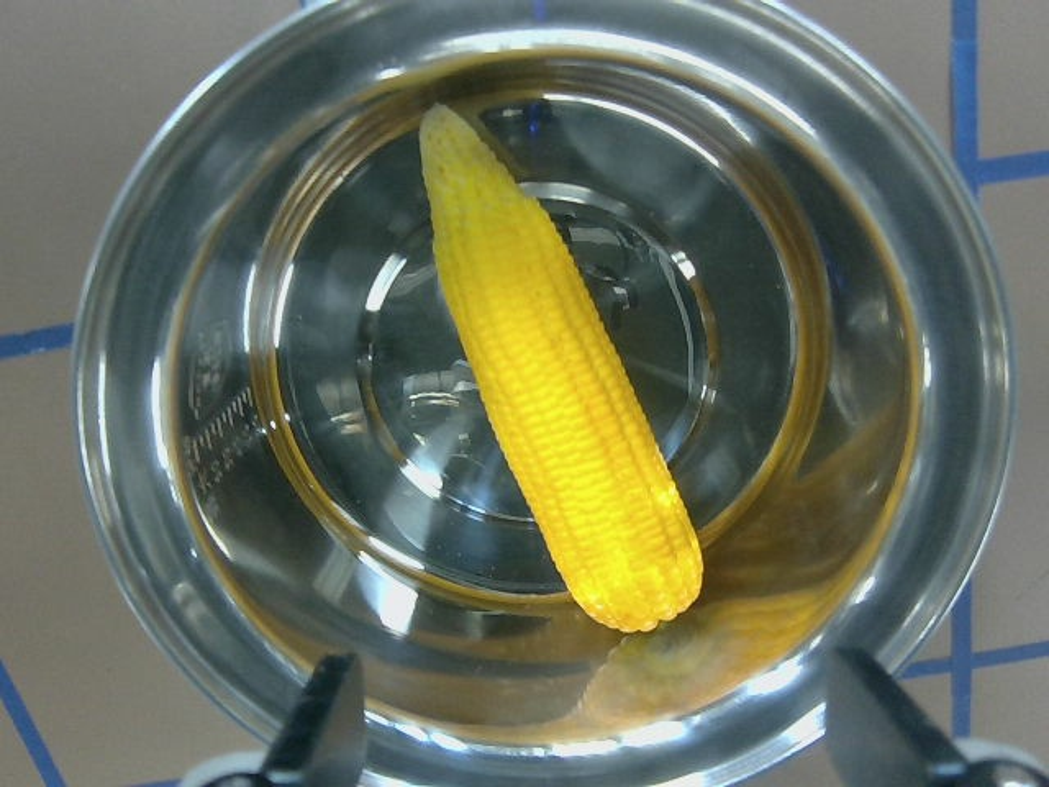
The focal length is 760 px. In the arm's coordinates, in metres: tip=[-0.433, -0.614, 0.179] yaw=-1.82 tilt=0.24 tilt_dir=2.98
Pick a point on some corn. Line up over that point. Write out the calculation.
Corn: at (569, 425)
Going straight down, the gripper lands at: (562, 491)
Gap right in the picture ≈ 0.003 m
Gap up in the picture ≈ 0.021 m
Picture right, in the arm's axes = (cos(yaw), sin(yaw)) = (cos(-1.82), sin(-1.82)) = (-0.247, -0.969)
Picture up, in the arm's axes = (-sin(yaw), cos(yaw)) = (0.969, -0.247)
Move = gap right · picture right + gap up · picture up = 0.003 · (-0.247, -0.969) + 0.021 · (0.969, -0.247) = (0.020, -0.008) m
Target = tip + move = (-0.433, -0.614) + (0.020, -0.008) = (-0.413, -0.622) m
Distance to move = √(0.020² + (-0.008)²) = 0.022 m
Lined up before the move (within 0.02 m)? 0.022 ≥ 0.02, so no
